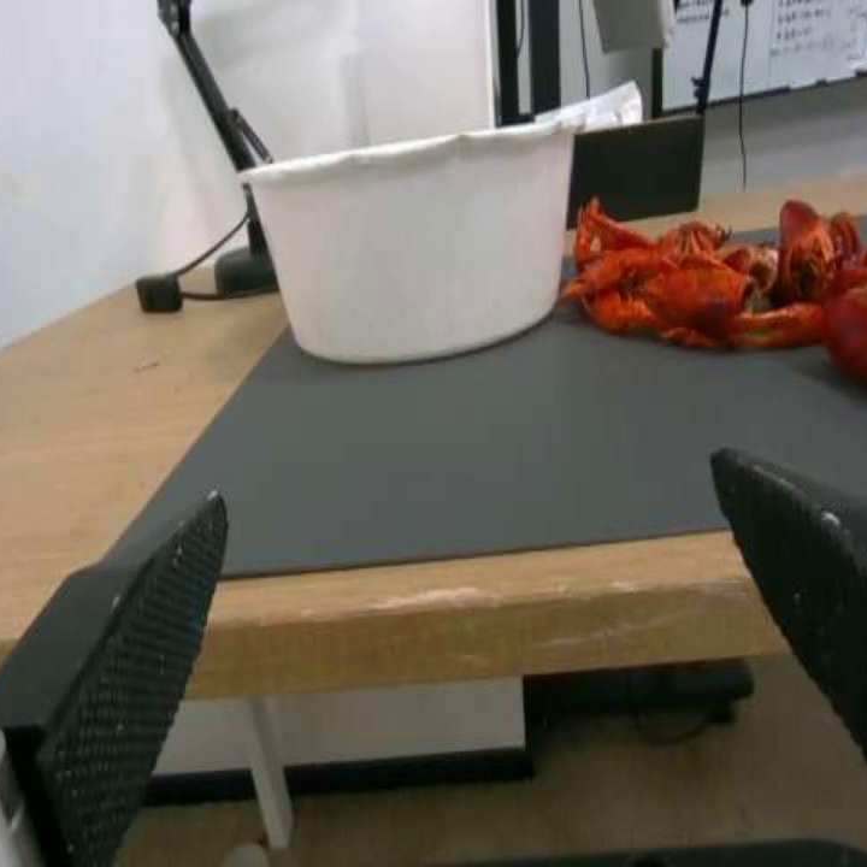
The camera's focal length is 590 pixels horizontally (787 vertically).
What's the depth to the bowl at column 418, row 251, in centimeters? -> 31.8 centimeters
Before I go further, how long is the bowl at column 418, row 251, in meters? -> 0.178 meters
